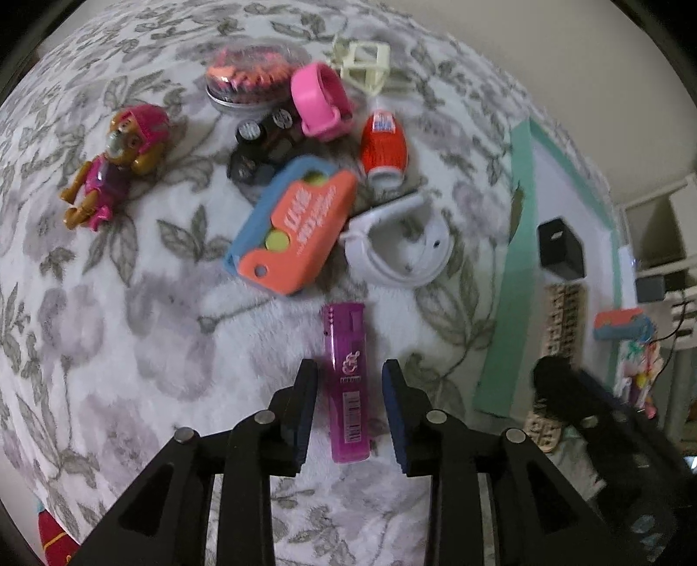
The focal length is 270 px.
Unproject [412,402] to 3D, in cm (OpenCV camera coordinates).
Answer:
(2.4, 3.7, 9.0)

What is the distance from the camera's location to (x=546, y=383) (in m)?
0.088

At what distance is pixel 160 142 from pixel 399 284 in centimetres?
15.3

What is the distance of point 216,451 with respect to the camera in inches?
2.59

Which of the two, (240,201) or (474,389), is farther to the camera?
(474,389)

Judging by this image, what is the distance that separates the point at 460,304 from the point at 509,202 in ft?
0.374

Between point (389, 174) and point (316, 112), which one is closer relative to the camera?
point (316, 112)

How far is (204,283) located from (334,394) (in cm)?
8.1

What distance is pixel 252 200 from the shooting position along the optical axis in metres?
0.128

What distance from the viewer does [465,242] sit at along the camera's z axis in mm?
164

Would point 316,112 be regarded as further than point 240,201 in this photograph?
No

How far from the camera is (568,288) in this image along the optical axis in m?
0.091

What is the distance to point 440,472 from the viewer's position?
0.055 meters

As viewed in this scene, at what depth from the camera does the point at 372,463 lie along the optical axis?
12.7cm

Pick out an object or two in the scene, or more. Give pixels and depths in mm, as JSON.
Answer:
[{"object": "purple lighter", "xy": [347, 383], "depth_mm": 120}]

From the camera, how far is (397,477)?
0.130 metres

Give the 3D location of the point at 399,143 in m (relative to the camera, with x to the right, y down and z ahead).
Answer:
(0.031, -0.092, 0.137)

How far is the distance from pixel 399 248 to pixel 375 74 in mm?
134
